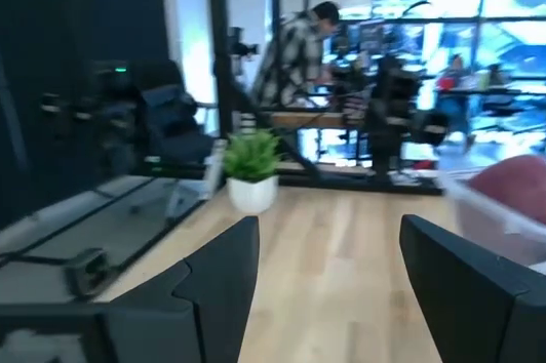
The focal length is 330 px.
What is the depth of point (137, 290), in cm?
6.2
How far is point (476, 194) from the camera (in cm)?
37.6
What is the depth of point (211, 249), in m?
0.079
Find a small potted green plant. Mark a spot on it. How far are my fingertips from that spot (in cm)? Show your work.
Where the fingertips would meet: pixel (339, 236), depth: about 10.9 cm
Small potted green plant: pixel (250, 161), depth: about 62.1 cm
Ahead = object depth - fingertip depth = 62.1 - 10.9 = 51.2 cm
Right of the fingertips: about -11.5 cm
Down from the fingertips: about -5.3 cm
Straight-line distance = sqrt(ahead^2 + right^2 + down^2) = sqrt(51.2^2 + (-11.5)^2 + (-5.3)^2) = 52.7 cm
